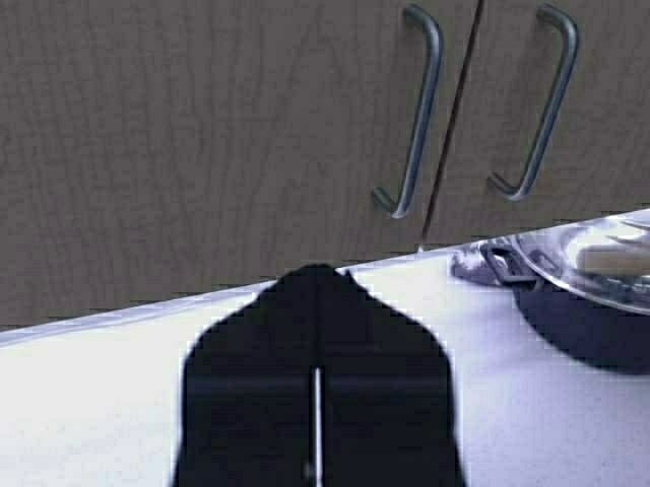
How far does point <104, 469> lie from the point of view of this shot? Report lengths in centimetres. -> 65.1
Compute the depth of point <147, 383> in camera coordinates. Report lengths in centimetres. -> 73.7
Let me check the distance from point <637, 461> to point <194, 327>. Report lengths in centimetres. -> 51.2
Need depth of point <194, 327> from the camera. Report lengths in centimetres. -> 80.6
